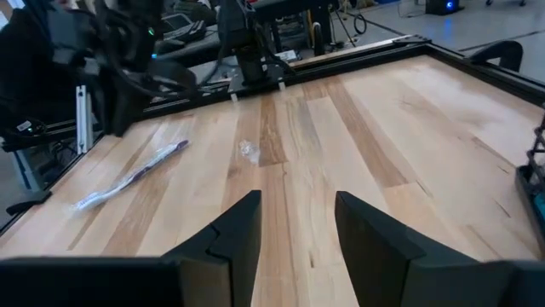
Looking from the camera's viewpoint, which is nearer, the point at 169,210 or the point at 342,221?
the point at 342,221

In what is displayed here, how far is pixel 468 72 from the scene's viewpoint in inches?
17.84

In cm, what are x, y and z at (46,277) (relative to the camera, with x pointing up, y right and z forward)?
(-1.6, -2.8, 3.4)

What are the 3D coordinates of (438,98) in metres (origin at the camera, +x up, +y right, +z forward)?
(0.083, 0.248, 0.412)

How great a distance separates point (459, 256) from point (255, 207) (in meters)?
0.05

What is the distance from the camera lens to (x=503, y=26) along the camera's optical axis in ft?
9.67

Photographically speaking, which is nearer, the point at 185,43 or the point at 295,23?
the point at 185,43

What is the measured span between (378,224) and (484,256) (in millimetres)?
192

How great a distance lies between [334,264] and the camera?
22.7 centimetres

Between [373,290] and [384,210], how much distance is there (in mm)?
205

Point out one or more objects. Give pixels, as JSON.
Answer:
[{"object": "small clear scrap", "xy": [247, 149]}]

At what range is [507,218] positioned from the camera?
0.738 ft

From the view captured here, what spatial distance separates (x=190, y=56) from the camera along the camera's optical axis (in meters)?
0.95

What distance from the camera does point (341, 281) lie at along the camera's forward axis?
8.40 inches

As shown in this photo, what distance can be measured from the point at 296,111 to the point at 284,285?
32.5 cm

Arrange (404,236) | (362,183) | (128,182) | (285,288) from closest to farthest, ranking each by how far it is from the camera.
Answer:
(404,236) < (285,288) < (362,183) < (128,182)

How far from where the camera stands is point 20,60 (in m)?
1.05

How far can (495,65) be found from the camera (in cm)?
41.8
